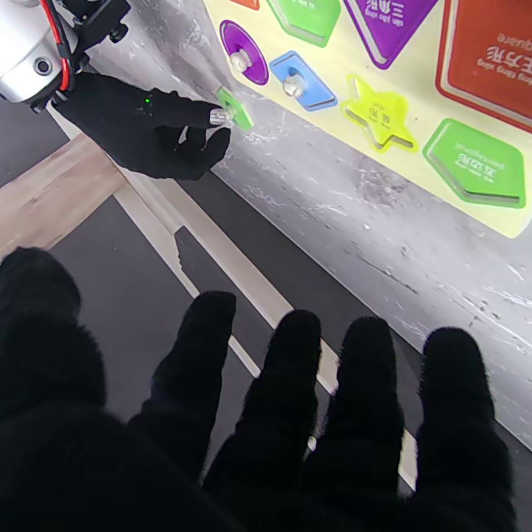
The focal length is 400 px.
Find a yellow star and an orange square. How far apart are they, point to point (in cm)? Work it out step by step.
Yellow star: at (374, 109), depth ~ 20.7 cm
Orange square: at (522, 46), depth ~ 12.6 cm
Difference in the image plane ~ 1.7 cm
Depth difference = 20.7 - 12.6 = 8.1 cm
Distance = sqrt(difference in the image plane**2 + depth difference**2) = sqrt(1.7**2 + 8.1**2) = 8.3 cm
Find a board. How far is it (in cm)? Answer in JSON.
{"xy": [454, 83], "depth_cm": 15.7}
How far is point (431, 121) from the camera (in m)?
0.182
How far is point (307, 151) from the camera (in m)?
0.321
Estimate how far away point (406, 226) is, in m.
0.281
